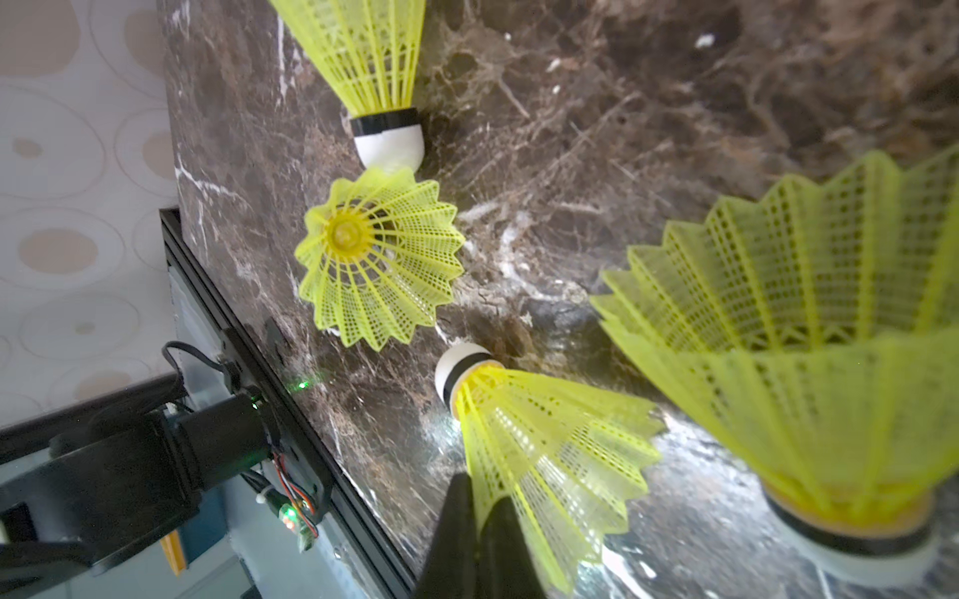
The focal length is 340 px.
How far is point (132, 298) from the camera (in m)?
0.47
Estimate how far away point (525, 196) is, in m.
0.12
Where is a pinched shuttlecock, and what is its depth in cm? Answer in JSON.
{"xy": [381, 244], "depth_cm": 16.5}
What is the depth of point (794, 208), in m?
0.08
